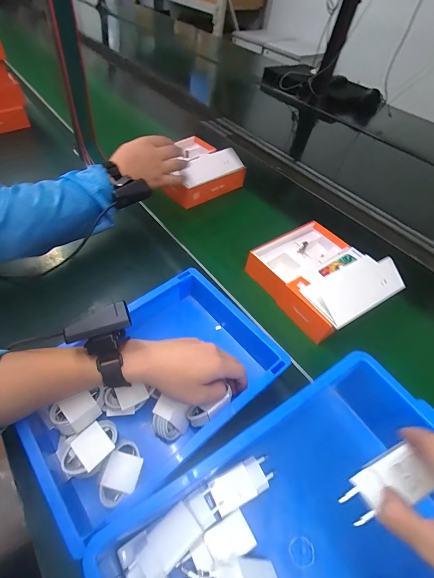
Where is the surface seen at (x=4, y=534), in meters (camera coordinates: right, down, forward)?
(-0.395, 0.455, 0.519)

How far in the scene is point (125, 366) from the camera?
31.2cm

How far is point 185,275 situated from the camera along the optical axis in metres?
0.47

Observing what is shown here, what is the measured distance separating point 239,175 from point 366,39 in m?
0.88

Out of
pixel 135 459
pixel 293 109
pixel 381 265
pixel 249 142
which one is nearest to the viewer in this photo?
pixel 135 459

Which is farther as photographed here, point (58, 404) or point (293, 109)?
point (293, 109)

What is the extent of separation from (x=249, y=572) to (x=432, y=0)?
152.3 cm

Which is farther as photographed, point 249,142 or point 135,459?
point 249,142

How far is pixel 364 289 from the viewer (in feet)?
1.64

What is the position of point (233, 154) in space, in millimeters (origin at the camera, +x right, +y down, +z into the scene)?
(35, -325, 710)

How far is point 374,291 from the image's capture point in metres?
0.50

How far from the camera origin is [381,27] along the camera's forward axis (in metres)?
1.07

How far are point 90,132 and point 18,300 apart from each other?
0.49 metres

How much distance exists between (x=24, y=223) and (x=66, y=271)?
0.521ft

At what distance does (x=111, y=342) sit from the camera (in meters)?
0.30

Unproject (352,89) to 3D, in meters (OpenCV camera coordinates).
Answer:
(0.574, -0.859, 1.302)

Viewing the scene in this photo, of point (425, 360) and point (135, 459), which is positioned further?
point (425, 360)

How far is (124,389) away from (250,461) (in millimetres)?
173

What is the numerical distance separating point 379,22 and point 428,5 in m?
0.13

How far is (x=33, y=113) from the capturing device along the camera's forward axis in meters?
0.82

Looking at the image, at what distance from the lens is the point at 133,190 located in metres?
0.51

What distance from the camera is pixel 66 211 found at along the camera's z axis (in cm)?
45.1

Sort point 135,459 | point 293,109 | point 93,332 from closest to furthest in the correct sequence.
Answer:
point 93,332 → point 135,459 → point 293,109
